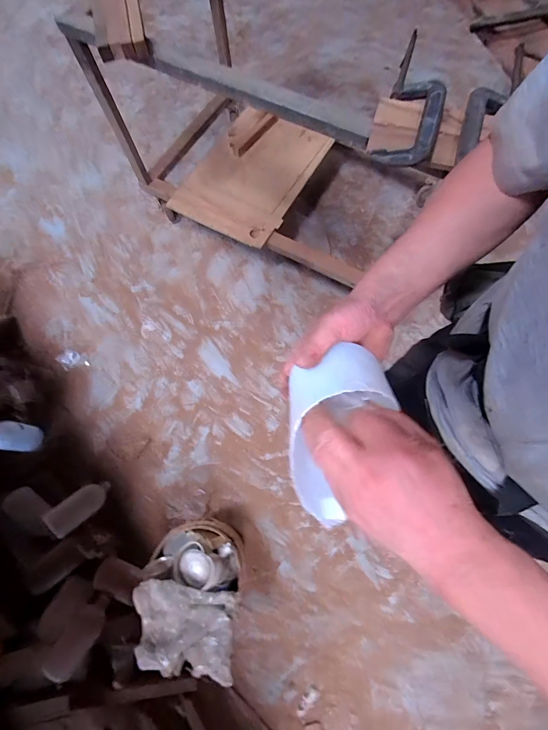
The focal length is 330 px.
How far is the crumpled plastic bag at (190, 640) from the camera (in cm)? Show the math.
Opposite edges: (170, 580), (170, 677)
Physical span ≈ 22.9 cm
Apparent span = 677 - 580 = 97 px
Depth = focal length · physical span / apparent span = 330 · 22.9 / 97 = 77.9 cm
